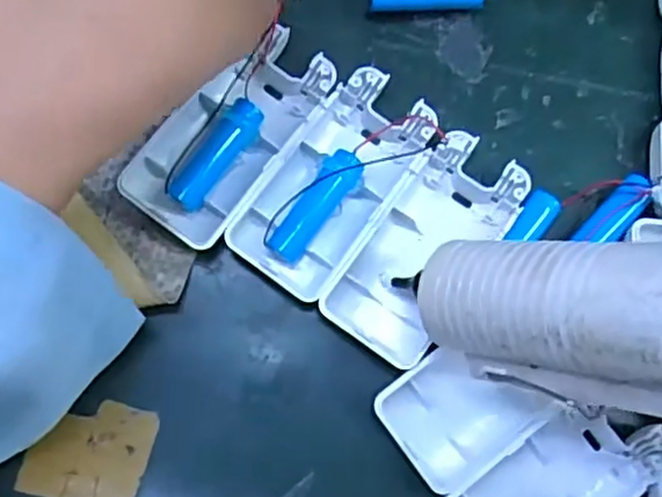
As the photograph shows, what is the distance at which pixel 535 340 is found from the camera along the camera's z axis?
0.210 meters

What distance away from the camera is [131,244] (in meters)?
0.278

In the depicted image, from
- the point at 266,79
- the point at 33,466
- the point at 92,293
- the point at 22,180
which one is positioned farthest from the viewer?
the point at 266,79

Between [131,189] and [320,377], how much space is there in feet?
0.340

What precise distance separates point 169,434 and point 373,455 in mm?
79

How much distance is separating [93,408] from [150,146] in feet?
0.336

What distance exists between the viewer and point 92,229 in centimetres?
25.6

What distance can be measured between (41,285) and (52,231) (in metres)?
0.015

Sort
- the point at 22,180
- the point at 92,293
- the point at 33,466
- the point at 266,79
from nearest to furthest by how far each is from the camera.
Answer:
the point at 22,180
the point at 92,293
the point at 33,466
the point at 266,79

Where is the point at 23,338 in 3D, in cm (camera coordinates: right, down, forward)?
(-8.4, 2.5, 19.4)

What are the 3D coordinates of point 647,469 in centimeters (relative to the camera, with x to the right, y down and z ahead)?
(12.0, 8.4, 26.9)

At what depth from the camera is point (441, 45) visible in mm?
306

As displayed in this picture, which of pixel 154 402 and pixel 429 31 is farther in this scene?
pixel 429 31

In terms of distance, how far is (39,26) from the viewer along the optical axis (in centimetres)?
18.2

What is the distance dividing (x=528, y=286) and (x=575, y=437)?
103 mm

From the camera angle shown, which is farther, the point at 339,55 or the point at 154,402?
the point at 339,55

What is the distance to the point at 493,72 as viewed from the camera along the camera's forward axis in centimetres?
30.6

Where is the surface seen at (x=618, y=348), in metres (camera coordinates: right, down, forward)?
(0.076, 0.027, 0.188)

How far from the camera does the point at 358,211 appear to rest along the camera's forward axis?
28.7 centimetres

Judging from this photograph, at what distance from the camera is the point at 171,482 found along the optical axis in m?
0.266

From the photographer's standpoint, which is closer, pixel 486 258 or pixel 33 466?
pixel 486 258

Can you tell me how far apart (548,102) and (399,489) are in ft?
0.565

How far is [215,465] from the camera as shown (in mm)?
268
